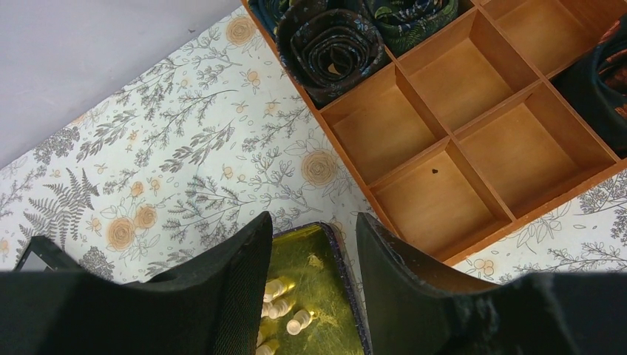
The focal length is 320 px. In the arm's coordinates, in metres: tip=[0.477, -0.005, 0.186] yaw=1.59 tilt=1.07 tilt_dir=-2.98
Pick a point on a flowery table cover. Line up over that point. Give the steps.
Flowery table cover: pixel (199, 151)
Spot straight below the gripper: (361, 229)
Gap right in the picture ≈ -0.189 m
Gap up in the picture ≈ 0.094 m
Picture right, in the arm's axes = (cos(yaw), sin(yaw)) = (cos(1.59), sin(1.59)) = (-0.019, 1.000)
Picture up, in the arm's axes = (-sin(yaw), cos(yaw)) = (-1.000, -0.019)
Move = gap right × picture right + gap up × picture up = -0.189 × (-0.019, 1.000) + 0.094 × (-1.000, -0.019) = (-0.090, -0.191) m
Goal = tip + move = (0.477, -0.005) + (-0.090, -0.191) = (0.387, -0.196) m
Distance to move = √((-0.090)² + (-0.191)²) = 0.211 m
Lined up before moving (within 0.02 m)? 0.211 ≥ 0.02, so no
